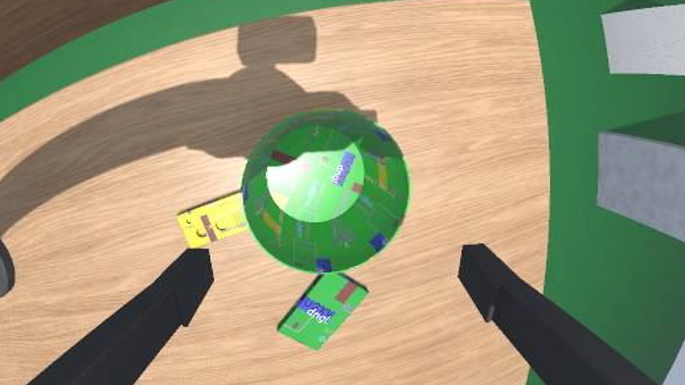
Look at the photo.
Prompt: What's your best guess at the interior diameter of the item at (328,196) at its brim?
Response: About 12.0 centimeters.

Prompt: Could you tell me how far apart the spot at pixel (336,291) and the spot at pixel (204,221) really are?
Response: About 14.8 centimeters.

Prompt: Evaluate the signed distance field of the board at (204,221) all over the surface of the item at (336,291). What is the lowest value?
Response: About 8.2 centimeters.

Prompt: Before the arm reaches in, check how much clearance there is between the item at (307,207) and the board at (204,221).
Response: About 1.8 centimeters.

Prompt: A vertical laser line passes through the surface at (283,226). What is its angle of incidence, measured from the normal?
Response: About 76°.

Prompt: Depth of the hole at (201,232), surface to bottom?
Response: About 0.5 centimeters.

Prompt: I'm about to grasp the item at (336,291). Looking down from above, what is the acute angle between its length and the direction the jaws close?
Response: About 52°.

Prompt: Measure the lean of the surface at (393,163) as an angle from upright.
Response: About 8°.

